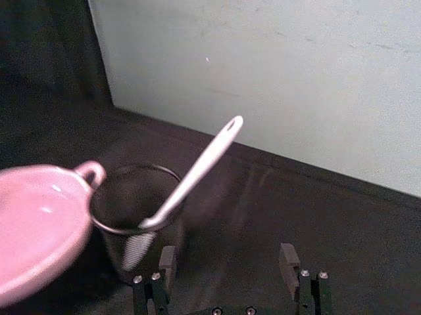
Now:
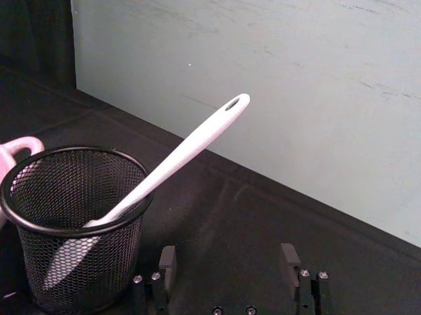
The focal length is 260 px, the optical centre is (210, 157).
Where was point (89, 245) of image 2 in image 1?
[148, 238]
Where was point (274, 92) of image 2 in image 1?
[292, 71]
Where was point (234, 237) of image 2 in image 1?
[262, 216]
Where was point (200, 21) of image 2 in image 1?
[210, 17]
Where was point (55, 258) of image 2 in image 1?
[127, 248]
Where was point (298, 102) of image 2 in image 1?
[317, 76]
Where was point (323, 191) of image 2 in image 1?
[356, 158]
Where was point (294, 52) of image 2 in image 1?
[305, 28]
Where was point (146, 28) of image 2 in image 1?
[162, 33]
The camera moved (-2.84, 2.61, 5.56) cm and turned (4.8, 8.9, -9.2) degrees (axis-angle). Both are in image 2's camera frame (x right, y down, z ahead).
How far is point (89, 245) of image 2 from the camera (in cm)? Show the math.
Same point in image 1: (148, 238)
Lens distortion: small
Without the rotation = (148, 238) rotated by (-4.8, -8.9, 9.2) degrees = (85, 252)
Shift in y = 252 - 245 = 7 px, too small to triangulate
Estimated depth ≈ 15.4 cm
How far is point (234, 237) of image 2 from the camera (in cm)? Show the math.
Same point in image 1: (262, 216)
Lens distortion: small
Without the rotation = (262, 216) rotated by (-4.8, -8.9, 9.2) degrees = (210, 243)
Shift in x = 210 - 234 = -24 px
Pixels from centre = 210 - 210 = 0 px
Depth = (focal length · move right - pixels from centre · move ahead) / shift = (260 · (-2.84) - 0 · 5.56) / (-24) = (-738.4 - 0) / (-24) = -738.4 / (-24) = 30.8 cm
